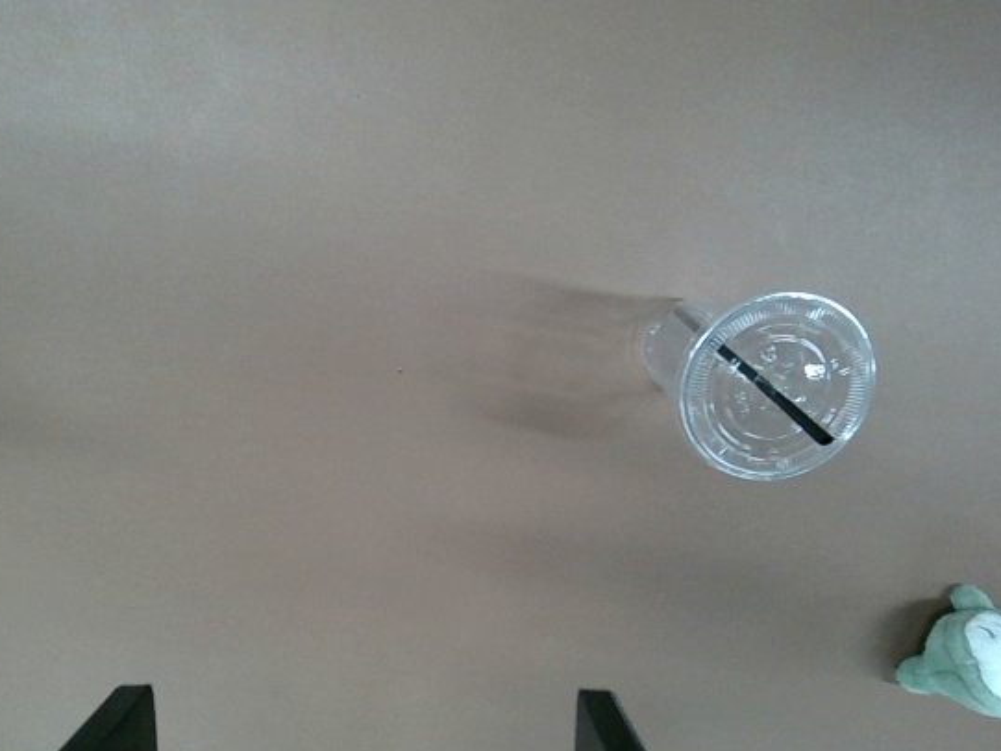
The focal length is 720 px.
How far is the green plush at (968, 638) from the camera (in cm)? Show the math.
Actual span ~ 8.2 cm
Edges: (951, 695), (983, 593)
Span in the image = sqrt((983 - 951)**2 + (695 - 593)**2) = 107 px
Distance from the camera = focal length * actual span / span in the image = 720 * 8.2 / 107 = 55.2 cm
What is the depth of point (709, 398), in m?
0.367
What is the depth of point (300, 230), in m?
0.476
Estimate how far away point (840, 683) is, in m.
0.579
